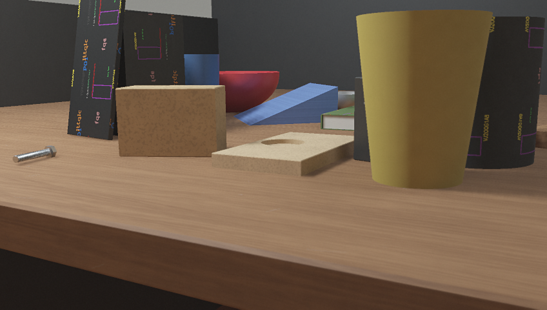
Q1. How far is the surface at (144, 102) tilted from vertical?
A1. 0°

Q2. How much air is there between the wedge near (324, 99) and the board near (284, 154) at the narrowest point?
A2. 15 centimeters

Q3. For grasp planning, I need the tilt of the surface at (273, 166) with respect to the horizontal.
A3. 90°

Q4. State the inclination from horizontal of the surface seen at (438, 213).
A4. 0°

